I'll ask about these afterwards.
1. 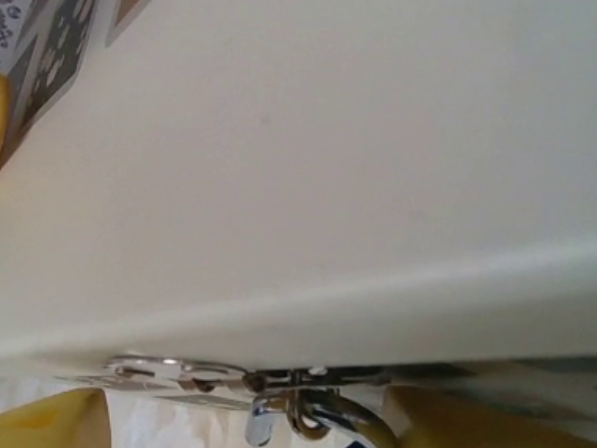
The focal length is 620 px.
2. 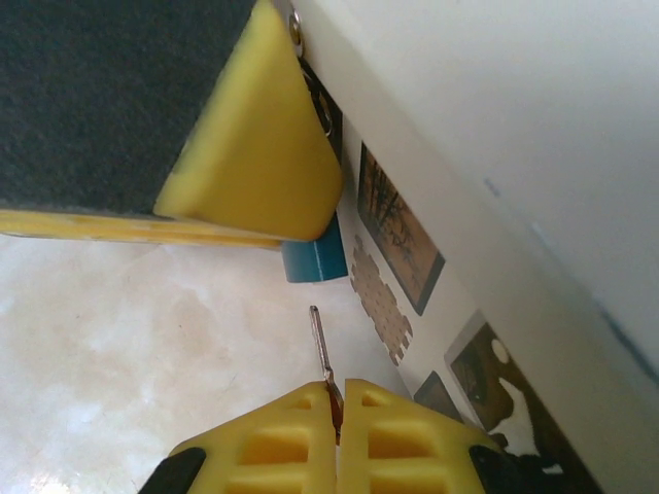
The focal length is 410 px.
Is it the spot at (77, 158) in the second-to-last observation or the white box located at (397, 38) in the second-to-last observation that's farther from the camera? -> That would be the spot at (77, 158) in the second-to-last observation.
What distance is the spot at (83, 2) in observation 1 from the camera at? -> It's 11.7 cm away.
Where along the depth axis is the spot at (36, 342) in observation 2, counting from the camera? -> Looks like 14.3 cm.
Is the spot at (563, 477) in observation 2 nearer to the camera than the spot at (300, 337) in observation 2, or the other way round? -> The spot at (563, 477) in observation 2, I think.
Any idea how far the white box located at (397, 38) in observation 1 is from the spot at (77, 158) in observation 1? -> That's roughly 6.0 cm.
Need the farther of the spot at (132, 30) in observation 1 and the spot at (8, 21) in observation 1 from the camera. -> Farther: the spot at (8, 21) in observation 1
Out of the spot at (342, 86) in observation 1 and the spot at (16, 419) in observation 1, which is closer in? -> The spot at (342, 86) in observation 1 is closest.
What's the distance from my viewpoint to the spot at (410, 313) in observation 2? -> It's 8.9 cm away.
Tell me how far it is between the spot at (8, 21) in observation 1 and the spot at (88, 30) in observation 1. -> roughly 62.1 cm
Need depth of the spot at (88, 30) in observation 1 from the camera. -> Approximately 10.6 cm.
